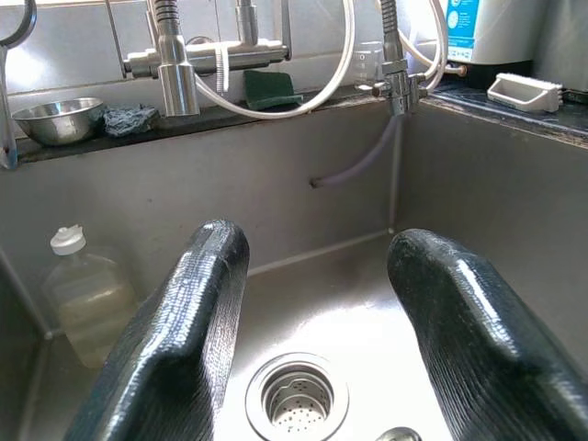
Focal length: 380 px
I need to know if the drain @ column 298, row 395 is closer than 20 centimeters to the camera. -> No
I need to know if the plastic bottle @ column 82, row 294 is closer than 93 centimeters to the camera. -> Yes
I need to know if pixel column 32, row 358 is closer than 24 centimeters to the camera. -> No
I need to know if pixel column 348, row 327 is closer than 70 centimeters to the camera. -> Yes
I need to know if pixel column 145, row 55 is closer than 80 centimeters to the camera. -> Yes
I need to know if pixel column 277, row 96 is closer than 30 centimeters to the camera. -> No
